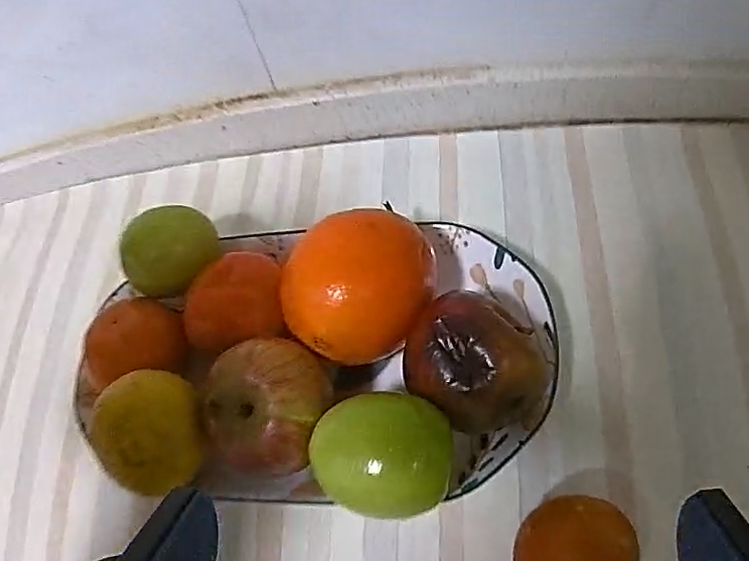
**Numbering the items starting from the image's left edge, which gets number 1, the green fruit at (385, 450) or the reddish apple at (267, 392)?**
the reddish apple

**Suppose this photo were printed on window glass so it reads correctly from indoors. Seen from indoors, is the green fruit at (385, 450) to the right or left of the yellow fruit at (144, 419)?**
right

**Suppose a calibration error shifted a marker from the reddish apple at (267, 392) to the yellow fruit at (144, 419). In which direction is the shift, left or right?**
left

